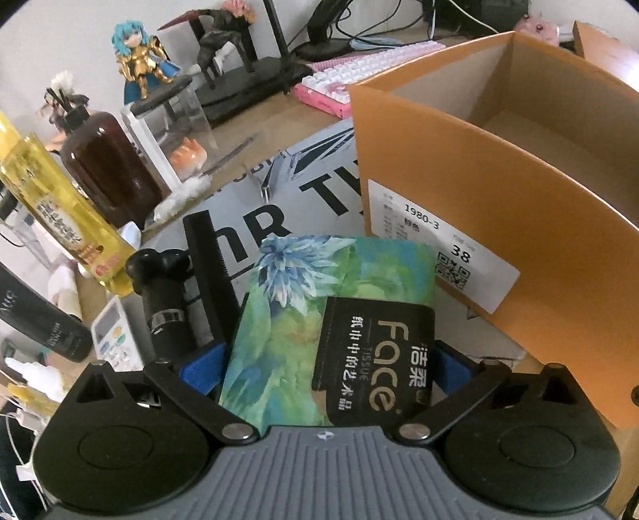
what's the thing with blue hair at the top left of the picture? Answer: a small figurine in gold and blue
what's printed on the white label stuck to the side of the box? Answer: 1980-3, 38, a barcode and a QR code
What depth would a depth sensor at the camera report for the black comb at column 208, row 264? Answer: 22.3 cm or so.
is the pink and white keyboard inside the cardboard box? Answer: No, it's lying on the desk behind the box.
